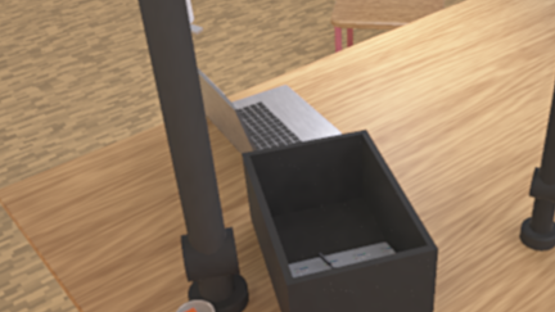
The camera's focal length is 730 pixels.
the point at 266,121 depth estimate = 6.0 ft.
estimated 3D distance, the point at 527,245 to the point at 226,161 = 2.3 ft.
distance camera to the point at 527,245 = 4.6 ft.
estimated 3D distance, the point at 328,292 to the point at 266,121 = 2.4 ft.
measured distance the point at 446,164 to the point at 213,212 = 2.2 ft.
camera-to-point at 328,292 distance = 3.9 ft.
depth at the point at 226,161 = 5.7 ft.
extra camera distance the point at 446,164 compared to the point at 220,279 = 1.2 ft.
